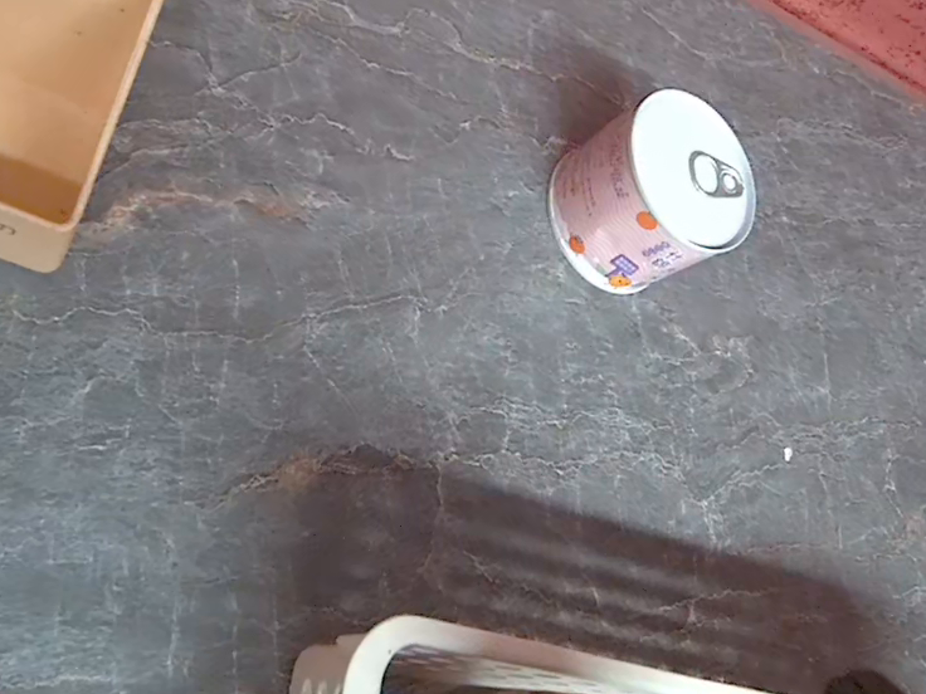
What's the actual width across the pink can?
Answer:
About 0.096 m across.
